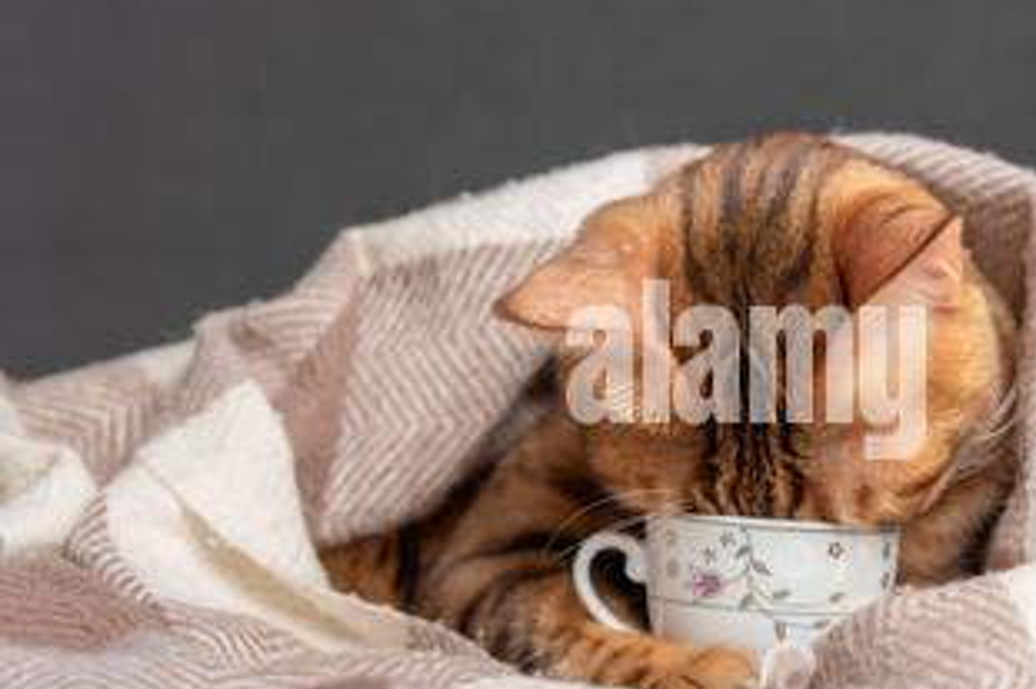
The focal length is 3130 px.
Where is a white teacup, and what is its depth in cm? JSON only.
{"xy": [744, 577], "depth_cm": 104.4}
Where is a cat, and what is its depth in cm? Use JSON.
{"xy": [717, 467], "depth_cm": 109.6}
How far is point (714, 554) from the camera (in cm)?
104.8
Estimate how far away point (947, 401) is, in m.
1.113
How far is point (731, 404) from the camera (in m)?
1.106
